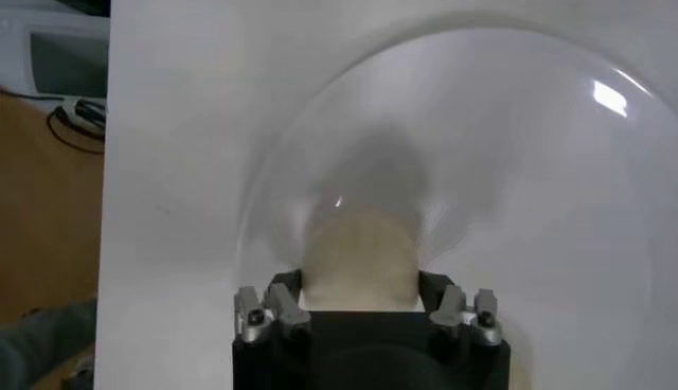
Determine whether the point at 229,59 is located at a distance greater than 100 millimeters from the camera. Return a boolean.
True
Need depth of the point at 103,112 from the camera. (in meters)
0.755 meters
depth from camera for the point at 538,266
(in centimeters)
24.3 centimeters
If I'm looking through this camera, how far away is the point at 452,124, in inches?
9.2 inches
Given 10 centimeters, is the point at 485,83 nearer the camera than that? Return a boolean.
False
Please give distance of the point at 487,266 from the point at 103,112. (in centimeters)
84.3 centimeters
